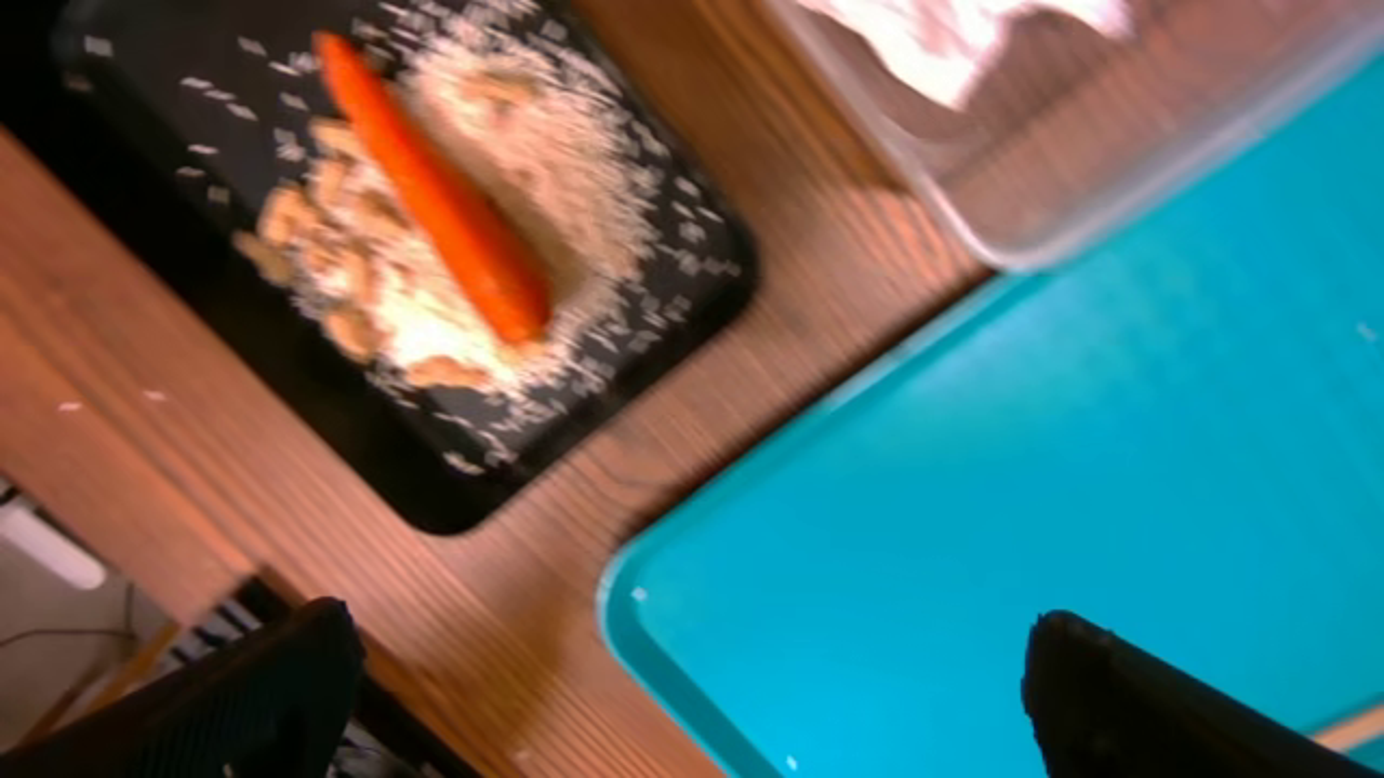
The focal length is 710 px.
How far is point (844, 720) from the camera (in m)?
0.354
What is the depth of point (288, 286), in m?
0.300
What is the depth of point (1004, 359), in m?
0.291
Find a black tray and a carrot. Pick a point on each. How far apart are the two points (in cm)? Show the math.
Black tray: pixel (169, 39), depth ≈ 27.4 cm
Carrot: pixel (487, 256), depth ≈ 25.9 cm
Gap across the image ≈ 15.8 cm
Depth gap = 27.4 - 25.9 = 1.5 cm
Straight-line distance = sqrt(gap across the image^2 + depth gap^2) = sqrt(15.8^2 + 1.5^2) = 15.9 cm
